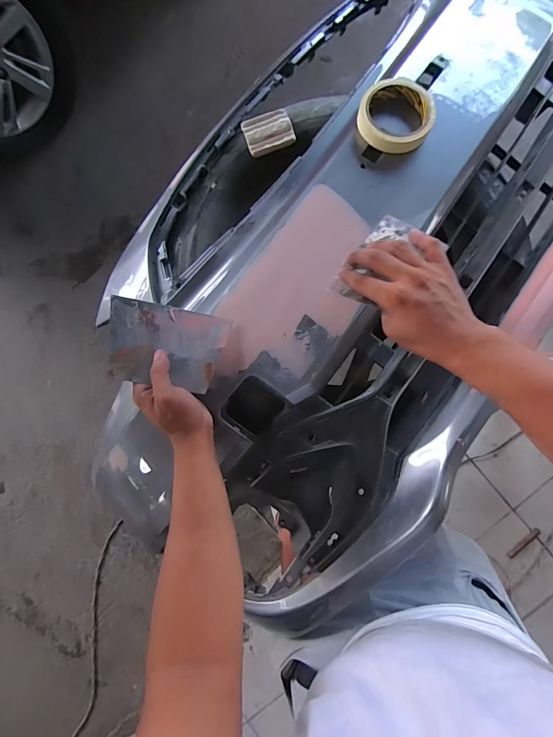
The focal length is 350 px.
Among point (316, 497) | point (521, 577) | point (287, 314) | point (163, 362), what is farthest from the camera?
point (521, 577)

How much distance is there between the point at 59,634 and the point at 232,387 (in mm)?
1578

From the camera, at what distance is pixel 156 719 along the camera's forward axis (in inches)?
11.14

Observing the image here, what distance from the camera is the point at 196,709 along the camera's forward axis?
29.1 centimetres

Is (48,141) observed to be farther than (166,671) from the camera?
Yes

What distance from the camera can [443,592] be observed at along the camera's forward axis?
510mm

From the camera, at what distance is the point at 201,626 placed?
0.33 metres

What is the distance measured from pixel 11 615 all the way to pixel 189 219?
1.77 m

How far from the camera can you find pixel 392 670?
0.31 meters

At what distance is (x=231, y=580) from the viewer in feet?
1.20

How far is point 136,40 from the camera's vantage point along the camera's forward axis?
155.2 cm

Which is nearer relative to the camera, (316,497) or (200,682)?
(200,682)

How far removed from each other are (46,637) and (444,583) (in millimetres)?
1576

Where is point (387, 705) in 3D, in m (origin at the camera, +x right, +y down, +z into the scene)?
(0.086, 0.263, 0.275)

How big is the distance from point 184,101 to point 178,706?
2.06 m

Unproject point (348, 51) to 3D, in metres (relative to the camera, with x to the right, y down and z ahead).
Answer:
(0.302, -1.327, 1.503)

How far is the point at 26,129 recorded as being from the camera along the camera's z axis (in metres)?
1.45

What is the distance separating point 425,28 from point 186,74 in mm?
1470

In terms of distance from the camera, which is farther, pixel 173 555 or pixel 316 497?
pixel 316 497

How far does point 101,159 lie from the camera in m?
1.62

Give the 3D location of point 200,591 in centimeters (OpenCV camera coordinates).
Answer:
(-7.4, 22.0, 34.6)

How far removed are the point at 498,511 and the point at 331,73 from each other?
1.90 m

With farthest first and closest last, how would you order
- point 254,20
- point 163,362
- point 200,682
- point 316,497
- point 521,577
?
point 254,20, point 521,577, point 316,497, point 163,362, point 200,682
